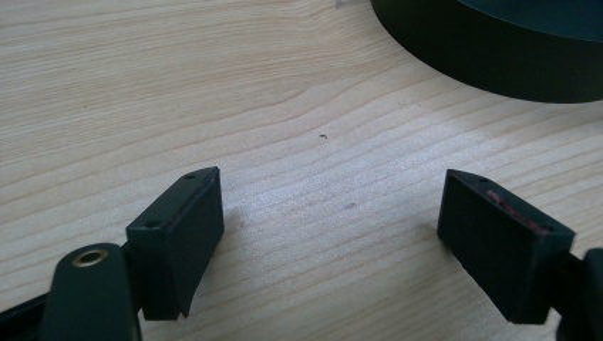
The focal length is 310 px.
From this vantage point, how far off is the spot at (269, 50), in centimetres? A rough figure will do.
15 cm
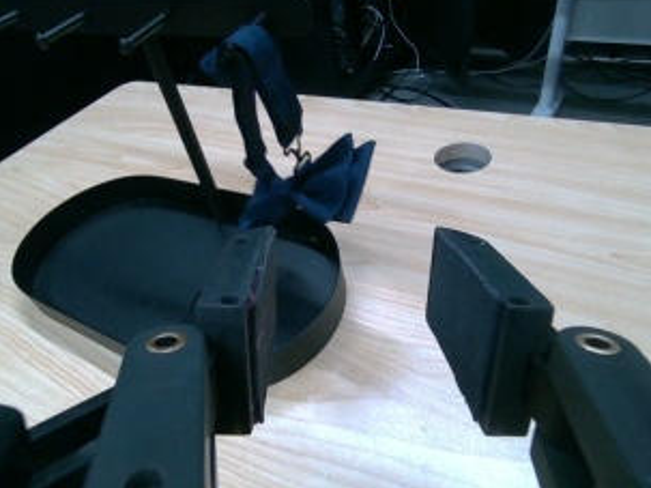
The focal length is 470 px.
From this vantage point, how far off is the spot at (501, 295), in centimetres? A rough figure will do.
8 cm
